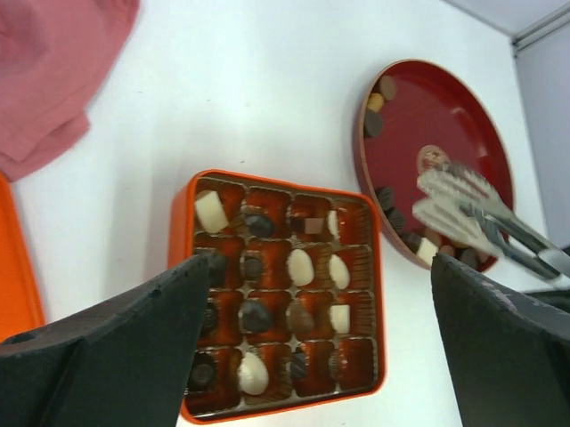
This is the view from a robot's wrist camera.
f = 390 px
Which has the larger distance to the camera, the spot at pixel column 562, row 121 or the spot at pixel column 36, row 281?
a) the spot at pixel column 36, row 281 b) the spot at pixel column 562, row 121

b) the spot at pixel column 562, row 121

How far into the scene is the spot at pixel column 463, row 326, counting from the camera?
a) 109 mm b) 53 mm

a) 109 mm

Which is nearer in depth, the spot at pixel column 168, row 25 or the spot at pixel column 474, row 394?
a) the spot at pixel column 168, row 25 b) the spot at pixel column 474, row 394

b) the spot at pixel column 474, row 394

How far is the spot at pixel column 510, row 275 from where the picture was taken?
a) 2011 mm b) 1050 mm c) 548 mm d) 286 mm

c) 548 mm

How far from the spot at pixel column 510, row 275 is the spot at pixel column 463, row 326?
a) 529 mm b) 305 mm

a) 529 mm

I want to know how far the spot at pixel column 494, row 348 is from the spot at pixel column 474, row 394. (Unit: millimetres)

22 mm

